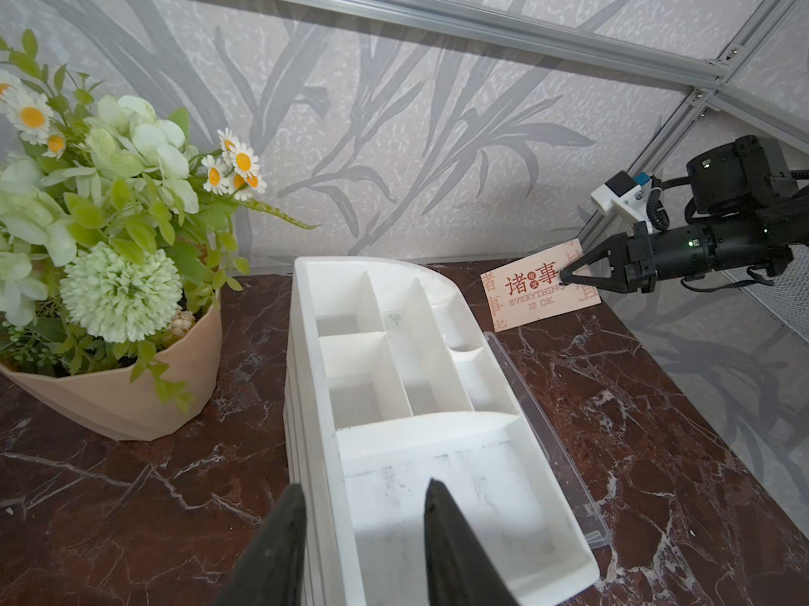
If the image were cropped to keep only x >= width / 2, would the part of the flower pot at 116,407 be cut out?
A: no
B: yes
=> B
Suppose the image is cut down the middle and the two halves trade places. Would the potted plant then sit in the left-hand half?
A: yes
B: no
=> B
